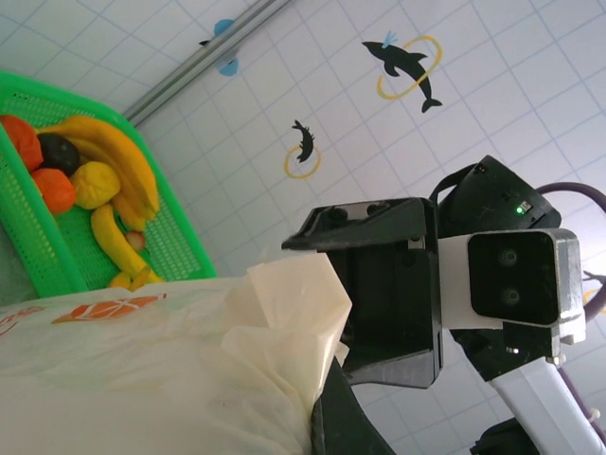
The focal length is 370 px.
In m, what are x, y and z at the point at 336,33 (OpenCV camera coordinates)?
(0.068, -0.382, 0.721)

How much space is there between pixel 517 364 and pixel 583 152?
54.5 centimetres

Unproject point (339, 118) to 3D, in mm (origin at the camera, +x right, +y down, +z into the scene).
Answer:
(75, -219, 738)

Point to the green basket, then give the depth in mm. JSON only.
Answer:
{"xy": [181, 250], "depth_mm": 625}

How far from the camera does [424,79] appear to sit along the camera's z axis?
2.277 feet

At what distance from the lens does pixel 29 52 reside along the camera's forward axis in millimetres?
547

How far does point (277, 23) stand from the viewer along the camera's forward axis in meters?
0.744

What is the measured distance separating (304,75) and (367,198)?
0.912 ft

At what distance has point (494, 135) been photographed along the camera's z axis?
2.228 feet

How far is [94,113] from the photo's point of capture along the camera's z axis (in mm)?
578

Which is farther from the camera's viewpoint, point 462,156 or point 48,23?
point 462,156

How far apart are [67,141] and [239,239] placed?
14.76 inches

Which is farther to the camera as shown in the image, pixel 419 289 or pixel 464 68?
pixel 464 68

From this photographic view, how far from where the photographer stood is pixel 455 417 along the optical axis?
75.1 cm

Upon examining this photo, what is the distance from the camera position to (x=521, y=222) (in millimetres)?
246

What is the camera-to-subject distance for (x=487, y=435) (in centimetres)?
44.4

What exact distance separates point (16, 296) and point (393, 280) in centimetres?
43.9

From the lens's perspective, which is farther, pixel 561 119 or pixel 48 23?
pixel 561 119
